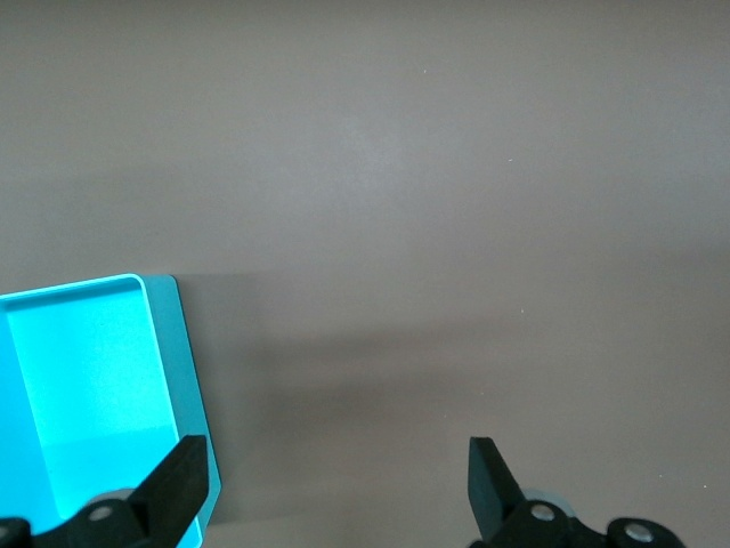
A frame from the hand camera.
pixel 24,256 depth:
55.9 centimeters
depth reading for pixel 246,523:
60.1 centimeters
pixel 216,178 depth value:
55.4 centimeters
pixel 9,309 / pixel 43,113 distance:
25.1 centimeters
